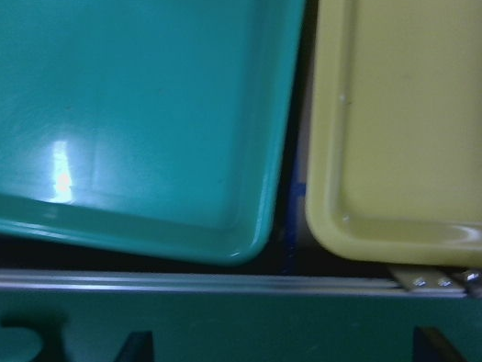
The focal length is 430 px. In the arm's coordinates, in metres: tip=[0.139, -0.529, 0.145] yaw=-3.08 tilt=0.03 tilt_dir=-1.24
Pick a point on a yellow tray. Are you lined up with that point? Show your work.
Yellow tray: pixel (425, 165)
Going straight down, the gripper lands at: (267, 248)
Offset right in the image: about 0.111 m
Offset up in the image: about 0.057 m
Image right, in the arm's axes = (cos(yaw), sin(yaw)) = (cos(-3.08), sin(-3.08)) = (-0.998, -0.062)
Image up, in the arm's axes = (-sin(yaw), cos(yaw)) = (0.062, -0.998)
Move = offset right * image right + offset up * image up = 0.111 * (-0.998, -0.062) + 0.057 * (0.062, -0.998) = (-0.107, -0.064) m
Goal = tip + move = (0.139, -0.529) + (-0.107, -0.064) = (0.032, -0.593) m
Length of the move = sqrt((-0.107)^2 + (-0.064)^2) = 0.125 m
Lined up (within 0.02 m)? 0.125 >= 0.02, so no
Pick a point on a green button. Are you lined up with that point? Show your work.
Green button: pixel (5, 349)
Going straight down, the gripper lands at: (267, 248)
Offset right in the image: about -0.146 m
Offset up in the image: about -0.035 m
Image right, in the arm's axes = (cos(yaw), sin(yaw)) = (cos(-3.08), sin(-3.08)) = (-0.998, -0.062)
Image up, in the arm's axes = (-sin(yaw), cos(yaw)) = (0.062, -0.998)
Move = offset right * image right + offset up * image up = -0.146 * (-0.998, -0.062) + (-0.035) * (0.062, -0.998) = (0.144, 0.044) m
Goal = tip + move = (0.139, -0.529) + (0.144, 0.044) = (0.283, -0.485) m
Length of the move = sqrt(0.144^2 + 0.044^2) = 0.151 m
Lined up (within 0.02 m)? 0.151 >= 0.02, so no
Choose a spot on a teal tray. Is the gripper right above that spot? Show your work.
Teal tray: pixel (121, 92)
Going straight down, the gripper lands at: (267, 248)
Offset right in the image: about -0.098 m
Offset up in the image: about 0.111 m
Image right, in the arm's axes = (cos(yaw), sin(yaw)) = (cos(-3.08), sin(-3.08)) = (-0.998, -0.062)
Image up, in the arm's axes = (-sin(yaw), cos(yaw)) = (0.062, -0.998)
Move = offset right * image right + offset up * image up = -0.098 * (-0.998, -0.062) + 0.111 * (0.062, -0.998) = (0.105, -0.105) m
Goal = tip + move = (0.139, -0.529) + (0.105, -0.105) = (0.244, -0.634) m
Length of the move = sqrt(0.105^2 + (-0.105)^2) = 0.148 m
Lined up (within 0.02 m)? 0.148 >= 0.02, so no
